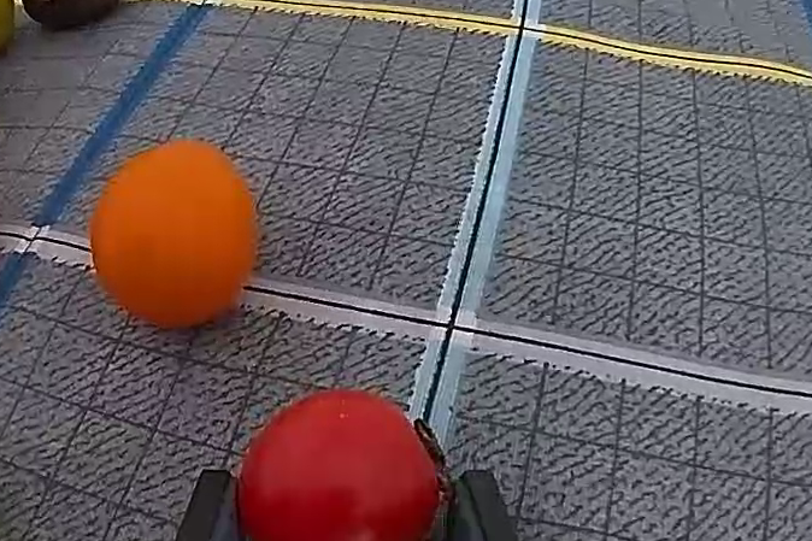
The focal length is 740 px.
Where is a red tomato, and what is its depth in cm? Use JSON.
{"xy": [337, 494], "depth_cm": 10.5}
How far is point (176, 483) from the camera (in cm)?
13.5
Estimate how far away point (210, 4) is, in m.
0.23
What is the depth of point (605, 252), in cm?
15.7
